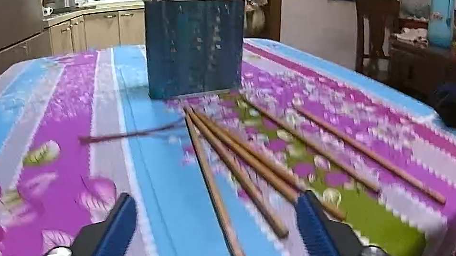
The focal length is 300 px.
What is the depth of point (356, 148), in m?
0.28
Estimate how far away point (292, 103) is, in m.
0.40
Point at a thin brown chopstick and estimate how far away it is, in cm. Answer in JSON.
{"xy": [325, 125], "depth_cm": 32.7}
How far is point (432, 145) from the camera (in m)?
0.28
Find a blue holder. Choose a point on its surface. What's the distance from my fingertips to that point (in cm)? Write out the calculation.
Where the fingertips would meet: at (213, 193), depth: about 13.1 cm
Blue holder: at (193, 36), depth: about 38.2 cm
Ahead = object depth - fingertip depth = 38.2 - 13.1 = 25.1 cm
Right of the fingertips: about -2.8 cm
Down from the fingertips: about -14.2 cm
Straight-line distance = sqrt(ahead^2 + right^2 + down^2) = sqrt(25.1^2 + (-2.8)^2 + (-14.2)^2) = 29.0 cm
